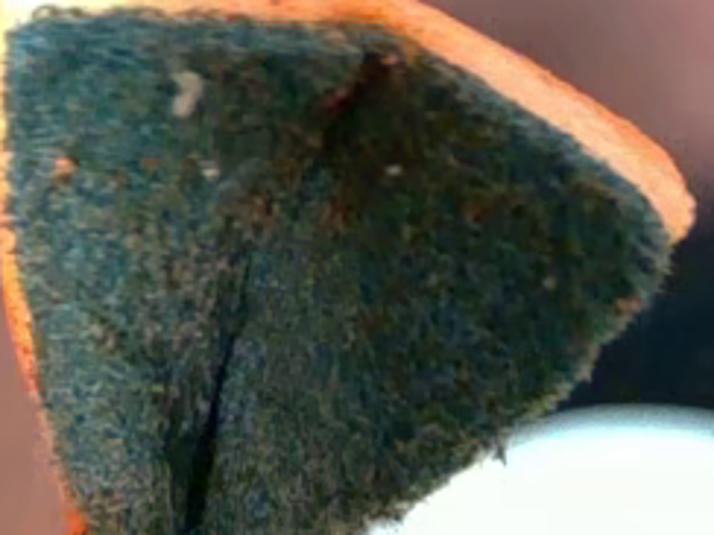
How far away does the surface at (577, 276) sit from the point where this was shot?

2.8 in

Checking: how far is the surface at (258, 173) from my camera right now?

2.7 in

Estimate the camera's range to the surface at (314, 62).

2.6 in

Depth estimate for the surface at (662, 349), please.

10.8 in

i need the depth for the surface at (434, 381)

2.9 in

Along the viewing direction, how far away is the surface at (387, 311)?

2.8 in

